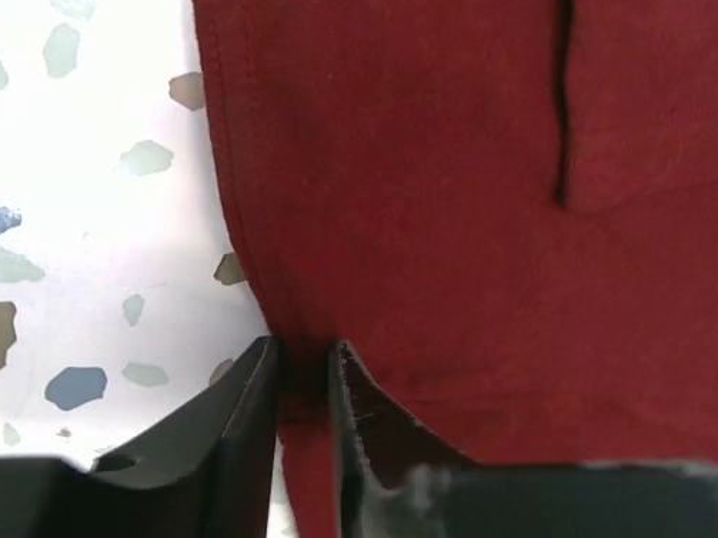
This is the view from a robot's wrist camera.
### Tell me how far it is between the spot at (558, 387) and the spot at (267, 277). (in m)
0.101

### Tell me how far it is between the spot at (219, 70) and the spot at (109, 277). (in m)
0.056

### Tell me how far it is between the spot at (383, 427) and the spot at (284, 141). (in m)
0.072

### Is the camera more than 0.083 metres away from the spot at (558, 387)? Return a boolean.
true

